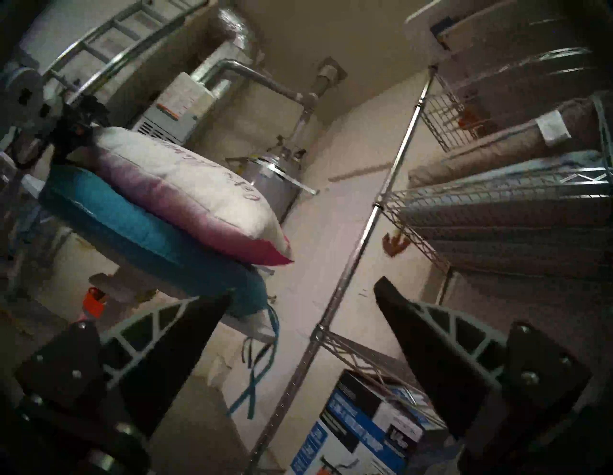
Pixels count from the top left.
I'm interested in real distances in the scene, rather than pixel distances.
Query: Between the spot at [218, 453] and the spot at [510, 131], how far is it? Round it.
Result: about 184 cm
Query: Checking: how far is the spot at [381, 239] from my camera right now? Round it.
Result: about 126 cm
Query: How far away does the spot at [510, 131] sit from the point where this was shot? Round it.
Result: about 41 cm
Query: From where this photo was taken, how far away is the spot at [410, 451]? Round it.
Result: about 27 cm
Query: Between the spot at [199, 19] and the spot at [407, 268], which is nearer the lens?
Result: the spot at [407, 268]
